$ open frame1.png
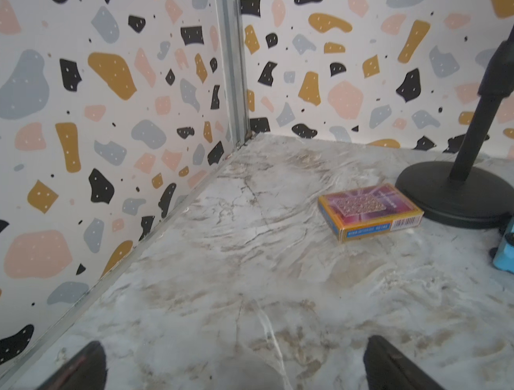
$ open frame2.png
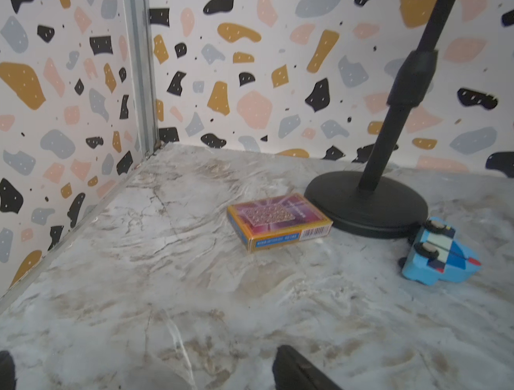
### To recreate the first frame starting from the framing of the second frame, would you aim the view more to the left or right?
left

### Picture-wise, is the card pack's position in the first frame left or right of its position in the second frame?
right

